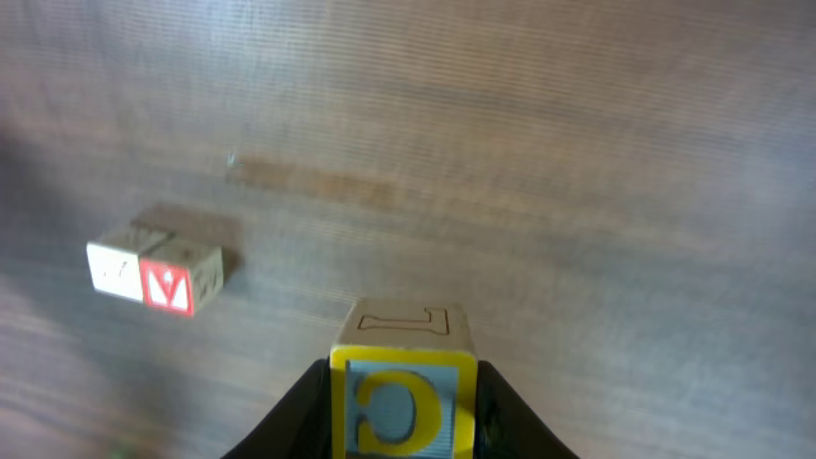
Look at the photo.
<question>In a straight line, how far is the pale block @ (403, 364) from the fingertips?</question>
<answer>Close to 1.6 centimetres.</answer>
